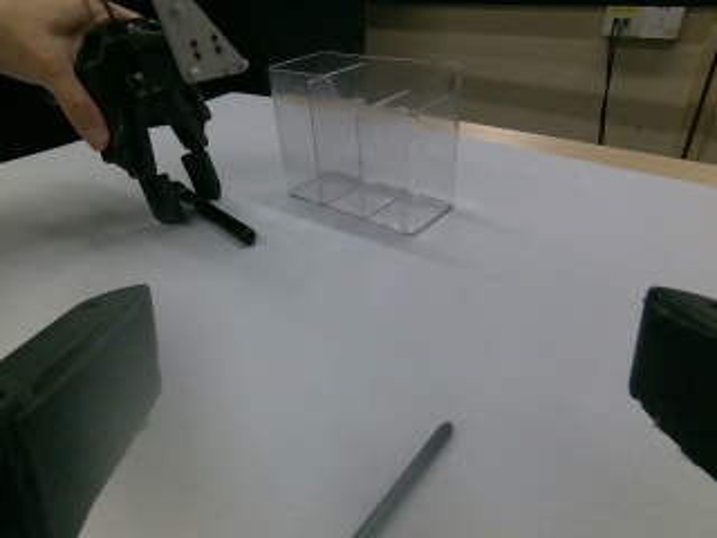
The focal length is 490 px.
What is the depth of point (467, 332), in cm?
24.9
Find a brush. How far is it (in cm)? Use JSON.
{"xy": [225, 225], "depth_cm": 34.8}
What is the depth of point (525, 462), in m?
0.185
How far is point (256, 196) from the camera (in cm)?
40.3
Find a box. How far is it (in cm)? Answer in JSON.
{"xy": [368, 140], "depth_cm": 31.3}
